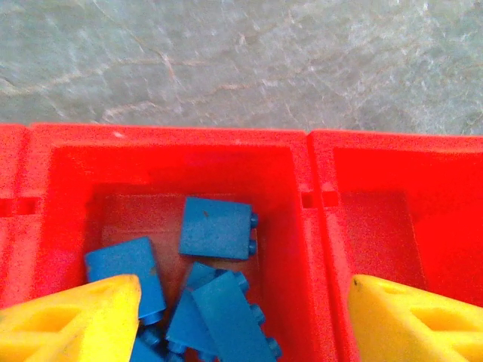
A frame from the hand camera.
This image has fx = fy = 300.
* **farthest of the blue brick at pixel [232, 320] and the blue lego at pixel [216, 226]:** blue lego
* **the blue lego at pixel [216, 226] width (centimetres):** 3.7
